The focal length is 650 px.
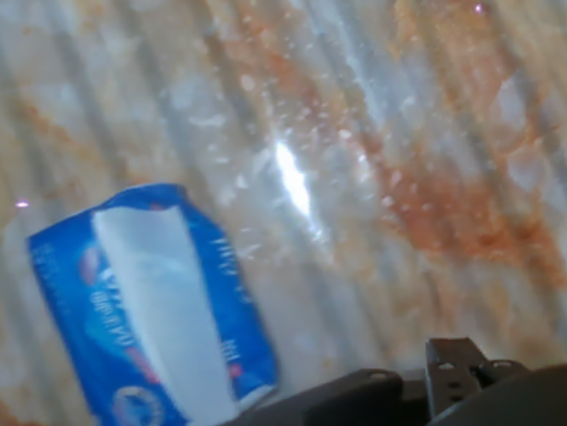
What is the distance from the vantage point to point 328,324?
418 millimetres

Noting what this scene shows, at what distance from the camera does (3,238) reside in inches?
17.05

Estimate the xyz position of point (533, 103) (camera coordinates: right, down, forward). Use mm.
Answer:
(168, -73, 424)

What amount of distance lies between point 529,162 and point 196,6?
0.246m

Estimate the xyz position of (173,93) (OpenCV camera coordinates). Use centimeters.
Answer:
(-7.2, -7.9, 43.6)

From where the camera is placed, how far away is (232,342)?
37.2 centimetres

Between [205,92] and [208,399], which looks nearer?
[208,399]

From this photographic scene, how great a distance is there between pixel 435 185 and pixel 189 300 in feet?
0.577

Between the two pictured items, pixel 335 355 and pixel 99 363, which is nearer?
pixel 99 363

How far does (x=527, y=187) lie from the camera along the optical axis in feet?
1.374

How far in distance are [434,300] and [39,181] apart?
0.267 meters

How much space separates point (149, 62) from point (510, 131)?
24.5cm

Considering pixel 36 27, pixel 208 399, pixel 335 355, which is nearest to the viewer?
pixel 208 399

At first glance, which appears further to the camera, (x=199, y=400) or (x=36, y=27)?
(x=36, y=27)

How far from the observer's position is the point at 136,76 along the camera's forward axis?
1.439 feet

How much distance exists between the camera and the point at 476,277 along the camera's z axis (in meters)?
0.416

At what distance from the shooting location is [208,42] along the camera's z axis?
1.438ft

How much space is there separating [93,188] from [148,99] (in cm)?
6.8

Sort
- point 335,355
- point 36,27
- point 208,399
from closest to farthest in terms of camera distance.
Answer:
point 208,399 → point 335,355 → point 36,27

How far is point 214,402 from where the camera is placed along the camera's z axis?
35.2 cm

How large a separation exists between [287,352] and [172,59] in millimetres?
206

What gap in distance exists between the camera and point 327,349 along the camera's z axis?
1.366ft

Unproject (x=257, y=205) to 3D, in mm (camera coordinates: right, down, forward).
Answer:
(-17, -5, 427)
